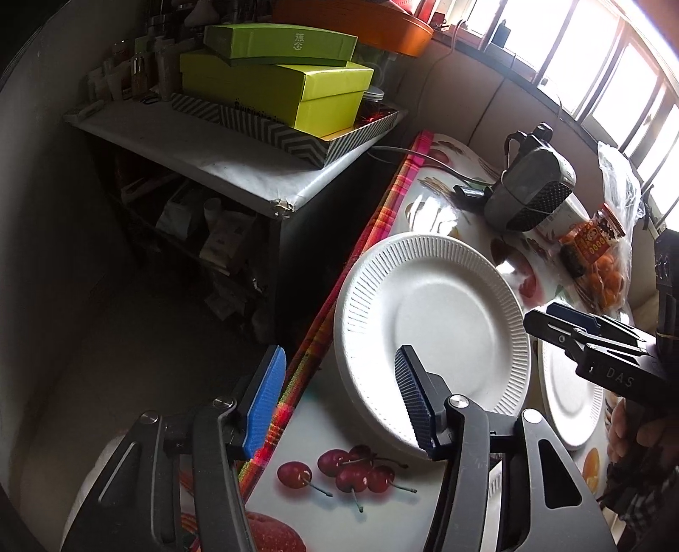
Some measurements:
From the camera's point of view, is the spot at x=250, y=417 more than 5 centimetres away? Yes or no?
yes
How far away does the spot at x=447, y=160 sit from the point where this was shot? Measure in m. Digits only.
0.36
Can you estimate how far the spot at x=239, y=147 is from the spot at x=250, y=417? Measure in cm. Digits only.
30
